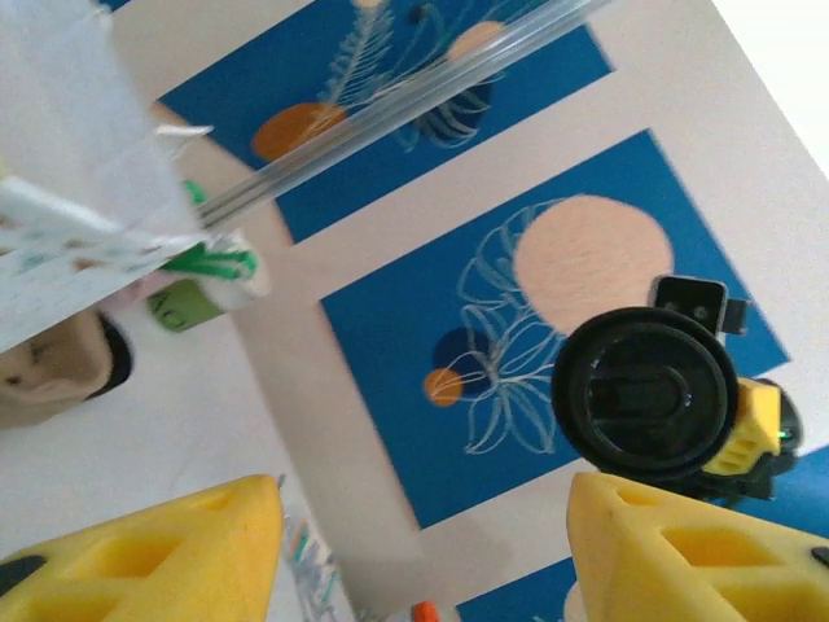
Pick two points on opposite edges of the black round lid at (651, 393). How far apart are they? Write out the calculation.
Real size ~ 8.3 cm
Edge pixels: (553, 381), (736, 404)
Size in the image = sqrt((736 - 553)**2 + (404 - 381)**2) = 184 px
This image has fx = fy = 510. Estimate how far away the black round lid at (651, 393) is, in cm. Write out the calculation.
Distance from the camera = focal length * real size / size in the image = 510 * 8.3 / 184 = 23.0 cm
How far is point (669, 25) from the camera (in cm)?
82.3
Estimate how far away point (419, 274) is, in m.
0.86
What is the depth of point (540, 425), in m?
0.80
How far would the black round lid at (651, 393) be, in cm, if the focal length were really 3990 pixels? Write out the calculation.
Distance from the camera = focal length * real size / size in the image = 3990 * 8.3 / 184 = 180.0 cm
